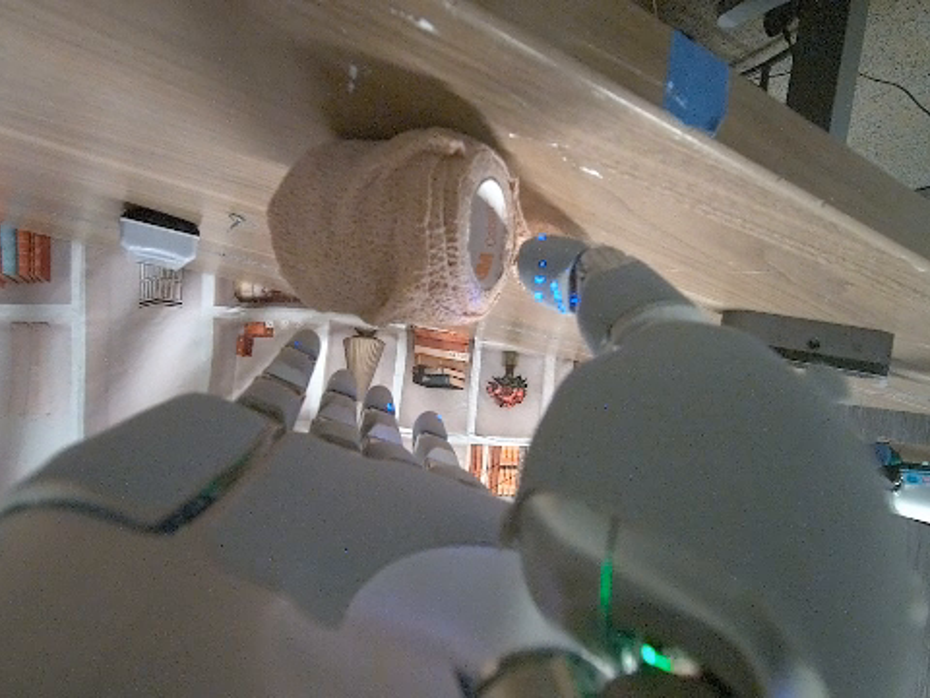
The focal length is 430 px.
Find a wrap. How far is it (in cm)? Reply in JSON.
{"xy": [386, 222], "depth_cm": 12.8}
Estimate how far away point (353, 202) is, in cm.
13.0
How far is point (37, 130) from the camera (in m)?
0.221
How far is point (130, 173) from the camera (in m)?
0.261
